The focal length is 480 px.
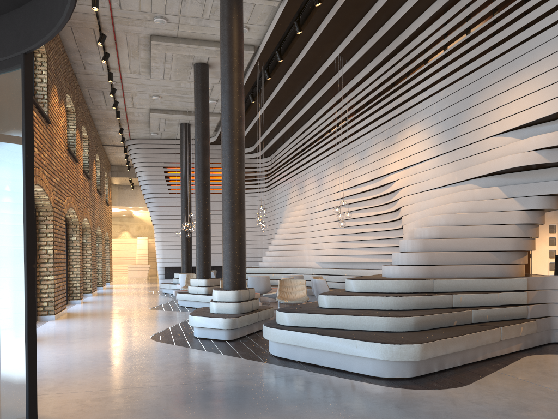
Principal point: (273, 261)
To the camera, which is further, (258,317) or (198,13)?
(198,13)

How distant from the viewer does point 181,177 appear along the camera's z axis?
55.8ft

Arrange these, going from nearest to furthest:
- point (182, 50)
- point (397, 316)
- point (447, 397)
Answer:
point (447, 397) → point (397, 316) → point (182, 50)

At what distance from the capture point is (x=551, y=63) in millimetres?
5759

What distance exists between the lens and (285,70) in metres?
12.2

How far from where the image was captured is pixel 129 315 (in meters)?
10.4

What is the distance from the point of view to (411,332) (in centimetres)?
520

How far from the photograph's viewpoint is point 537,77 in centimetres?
596

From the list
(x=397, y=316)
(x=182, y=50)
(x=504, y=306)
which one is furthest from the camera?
(x=182, y=50)

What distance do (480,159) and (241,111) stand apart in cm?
368

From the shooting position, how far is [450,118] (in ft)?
25.2

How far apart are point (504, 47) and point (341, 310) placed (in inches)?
166

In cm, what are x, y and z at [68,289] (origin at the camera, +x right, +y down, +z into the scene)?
(-564, 78, 1326)

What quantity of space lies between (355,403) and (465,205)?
13.6 feet

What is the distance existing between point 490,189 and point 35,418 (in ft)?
20.4

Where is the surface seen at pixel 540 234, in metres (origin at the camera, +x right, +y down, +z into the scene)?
(4.72, -0.48, 8.48)

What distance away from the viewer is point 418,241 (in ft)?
21.6

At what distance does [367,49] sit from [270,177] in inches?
374

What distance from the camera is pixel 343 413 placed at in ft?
12.0

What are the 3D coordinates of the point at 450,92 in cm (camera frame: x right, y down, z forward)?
(283, -270, 769)

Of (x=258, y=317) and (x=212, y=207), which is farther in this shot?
(x=212, y=207)

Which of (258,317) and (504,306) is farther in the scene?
(258,317)

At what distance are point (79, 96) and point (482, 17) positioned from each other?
10809mm
